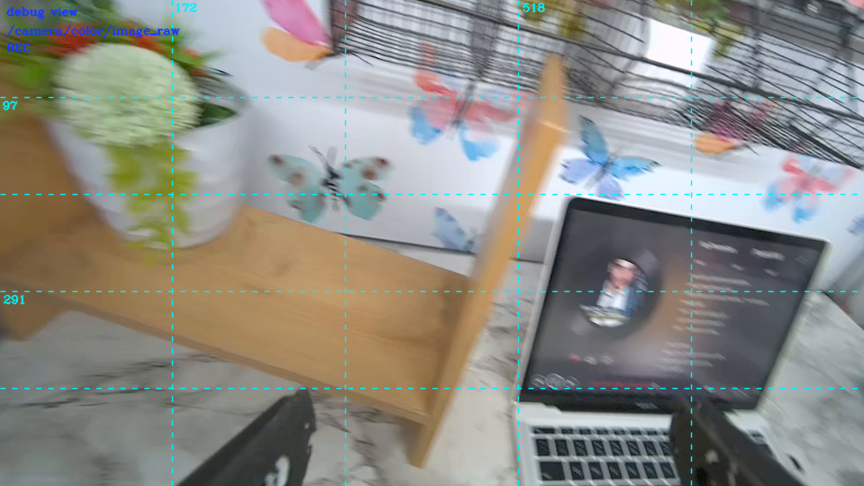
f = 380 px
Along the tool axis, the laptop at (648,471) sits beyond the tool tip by 147 mm.
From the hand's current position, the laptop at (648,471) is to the right.
